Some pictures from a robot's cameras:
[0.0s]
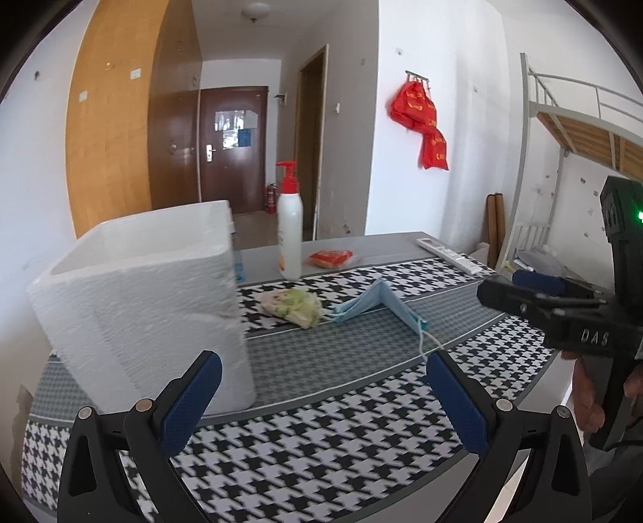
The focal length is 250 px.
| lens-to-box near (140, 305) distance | 12.5 centimetres |
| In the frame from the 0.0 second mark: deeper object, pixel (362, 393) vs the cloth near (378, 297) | The cloth near (378, 297) |
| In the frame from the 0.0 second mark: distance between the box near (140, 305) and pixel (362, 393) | 21.4 centimetres |
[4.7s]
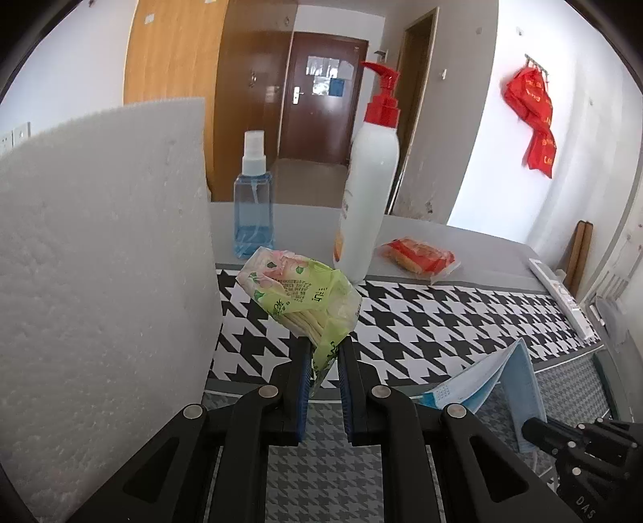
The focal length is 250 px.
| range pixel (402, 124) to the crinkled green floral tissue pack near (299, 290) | 266.6 centimetres |
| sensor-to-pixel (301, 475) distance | 10.8 centimetres |
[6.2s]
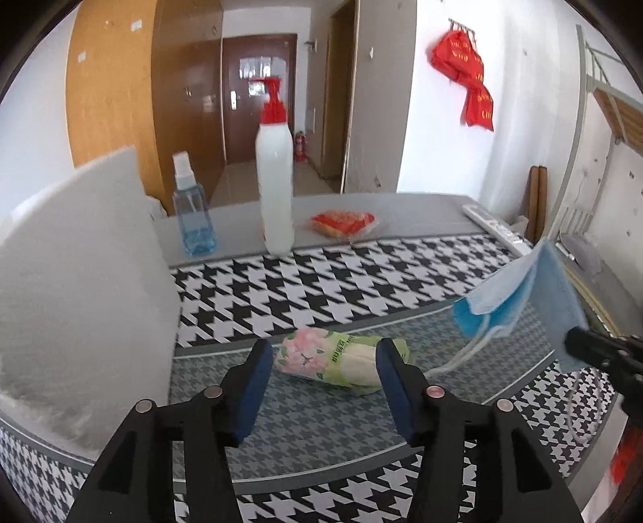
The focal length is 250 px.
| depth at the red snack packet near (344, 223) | 30.5 centimetres |
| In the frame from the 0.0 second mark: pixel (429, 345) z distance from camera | 29.5 centimetres |
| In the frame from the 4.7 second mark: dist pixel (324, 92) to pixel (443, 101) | 228.6 centimetres |
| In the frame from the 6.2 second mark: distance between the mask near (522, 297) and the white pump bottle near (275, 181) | 22.5 centimetres |
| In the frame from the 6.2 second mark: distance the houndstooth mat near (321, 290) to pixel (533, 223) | 229.0 centimetres |
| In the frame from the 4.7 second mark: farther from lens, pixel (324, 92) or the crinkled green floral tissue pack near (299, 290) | Pixel (324, 92) |
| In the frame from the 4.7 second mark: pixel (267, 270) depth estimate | 11.9 centimetres |
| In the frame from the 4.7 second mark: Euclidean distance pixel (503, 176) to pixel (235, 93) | 159.3 centimetres |
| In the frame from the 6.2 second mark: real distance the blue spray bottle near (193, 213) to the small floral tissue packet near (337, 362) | 22.9 centimetres |
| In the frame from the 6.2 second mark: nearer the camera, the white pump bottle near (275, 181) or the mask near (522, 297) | The mask |
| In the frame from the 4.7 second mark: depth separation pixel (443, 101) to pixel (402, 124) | 96.9 centimetres |
